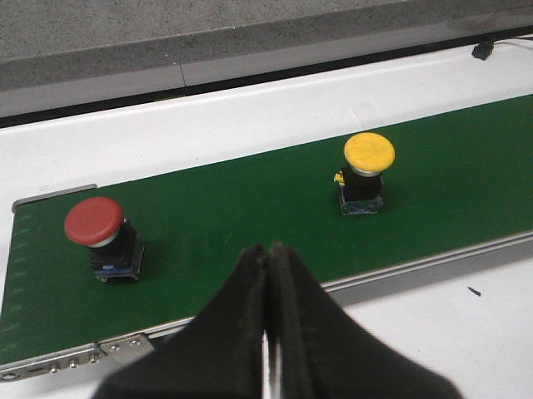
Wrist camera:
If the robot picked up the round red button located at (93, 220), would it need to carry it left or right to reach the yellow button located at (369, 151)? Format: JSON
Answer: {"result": "right"}
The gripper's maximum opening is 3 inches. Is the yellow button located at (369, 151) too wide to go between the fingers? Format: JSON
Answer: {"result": false}
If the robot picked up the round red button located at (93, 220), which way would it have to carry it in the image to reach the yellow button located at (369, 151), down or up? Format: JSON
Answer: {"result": "up"}
